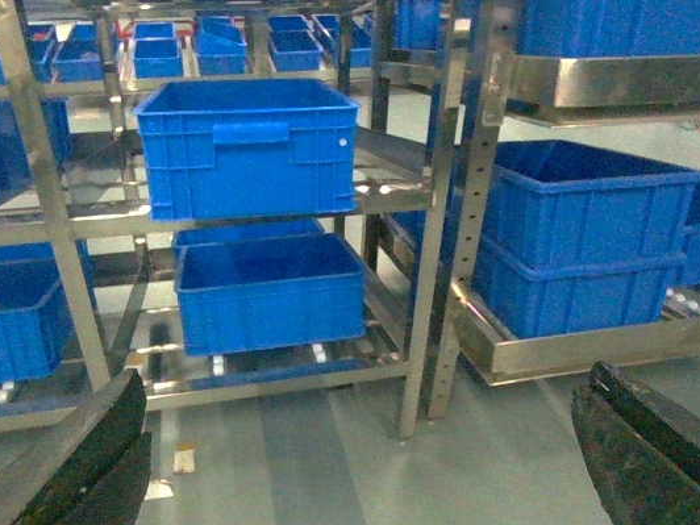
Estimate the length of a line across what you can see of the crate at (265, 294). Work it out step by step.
Actual size ≈ 40.3 cm
Endpoints: (179, 303), (364, 284)
Apparent size = √((364 − 179)² + (303 − 284)²) = 186 px
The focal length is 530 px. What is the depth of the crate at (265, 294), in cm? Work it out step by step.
Distance = focal length × actual size ÷ apparent size = 530 × 40.3 ÷ 186 = 114.8 cm
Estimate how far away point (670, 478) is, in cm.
7.9
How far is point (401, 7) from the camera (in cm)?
151.9
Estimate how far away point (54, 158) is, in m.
0.812
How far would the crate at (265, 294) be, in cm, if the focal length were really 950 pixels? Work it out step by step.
Distance = focal length × actual size ÷ apparent size = 950 × 40.3 ÷ 186 = 205.8 cm
